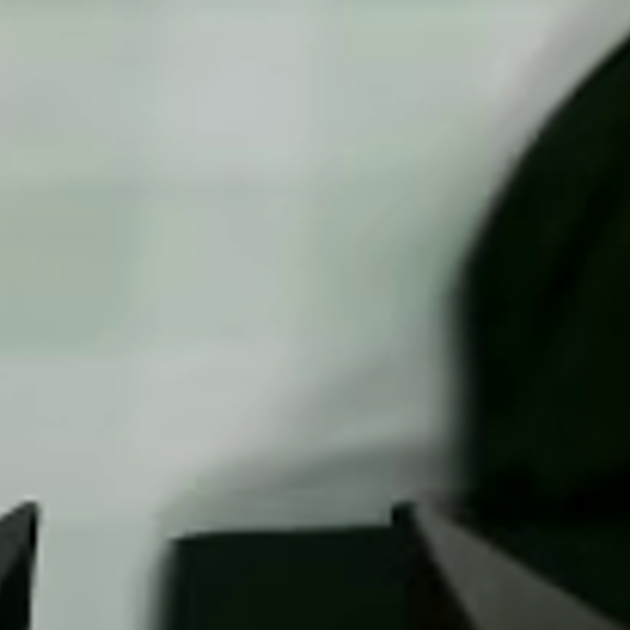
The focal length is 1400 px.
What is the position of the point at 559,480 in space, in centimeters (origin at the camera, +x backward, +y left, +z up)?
(-31.9, -5.4, -3.7)

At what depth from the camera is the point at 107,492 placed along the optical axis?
334 mm

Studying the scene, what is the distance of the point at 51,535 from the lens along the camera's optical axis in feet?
1.087

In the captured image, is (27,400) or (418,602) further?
(27,400)

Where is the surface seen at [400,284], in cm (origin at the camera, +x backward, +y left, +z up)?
(-33.7, -2.0, 0.7)

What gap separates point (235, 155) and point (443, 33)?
0.059 m

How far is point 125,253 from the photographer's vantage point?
0.331 m

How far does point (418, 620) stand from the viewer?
0.607 ft

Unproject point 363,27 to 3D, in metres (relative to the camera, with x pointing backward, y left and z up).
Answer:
(-0.341, -0.012, 0.070)

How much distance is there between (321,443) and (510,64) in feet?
0.335

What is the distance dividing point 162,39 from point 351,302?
0.260 ft

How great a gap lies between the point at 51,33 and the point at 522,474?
0.153 metres

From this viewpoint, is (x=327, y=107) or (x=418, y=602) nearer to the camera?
(x=418, y=602)

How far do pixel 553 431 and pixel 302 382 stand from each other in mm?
59

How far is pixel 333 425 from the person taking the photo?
33.4 cm

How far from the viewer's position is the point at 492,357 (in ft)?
1.074

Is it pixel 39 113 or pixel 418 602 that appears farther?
pixel 39 113

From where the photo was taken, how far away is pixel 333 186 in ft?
1.093

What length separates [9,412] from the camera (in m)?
0.330

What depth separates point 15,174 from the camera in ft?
1.083

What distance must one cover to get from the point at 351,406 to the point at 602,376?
58 millimetres
